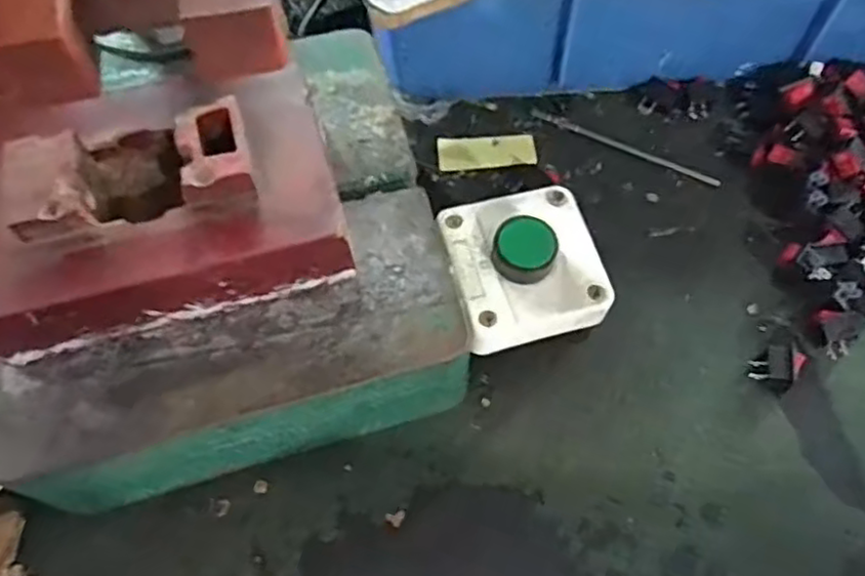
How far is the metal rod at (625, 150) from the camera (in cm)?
40.7
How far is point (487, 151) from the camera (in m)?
0.401
